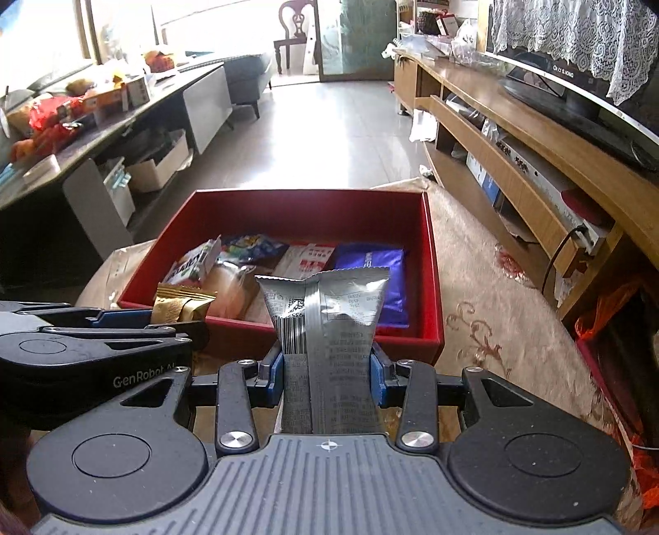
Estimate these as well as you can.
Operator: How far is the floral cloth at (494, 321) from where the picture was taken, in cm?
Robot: ~27.2 centimetres
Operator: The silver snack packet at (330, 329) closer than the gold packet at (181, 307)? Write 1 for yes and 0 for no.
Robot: 1
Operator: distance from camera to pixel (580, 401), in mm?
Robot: ~202 millimetres
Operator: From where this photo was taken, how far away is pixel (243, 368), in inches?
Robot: ~3.7 inches
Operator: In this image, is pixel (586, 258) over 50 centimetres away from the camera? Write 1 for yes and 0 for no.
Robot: 0
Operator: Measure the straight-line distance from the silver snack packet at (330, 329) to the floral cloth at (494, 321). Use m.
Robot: ~0.222 metres
